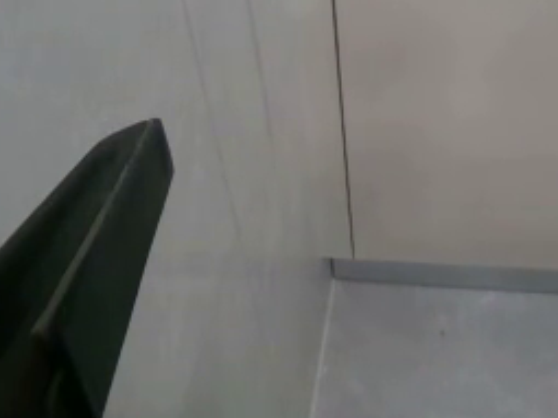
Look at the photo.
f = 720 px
between the spot at pixel 517,36 and the spot at pixel 36,49 which is further from camera Answer: The spot at pixel 517,36.
If you measured straight from the spot at pixel 489,309 to the spot at pixel 353,414 with a ruler, what would you get? Use inches. Answer: approx 7.7 inches
Which of these is closer to the viewer: the spot at pixel 489,309 or the spot at pixel 208,204? Answer: It's the spot at pixel 208,204.
Is the spot at pixel 235,386 further away from the camera than the spot at pixel 191,353? Reply YES or NO. Answer: YES
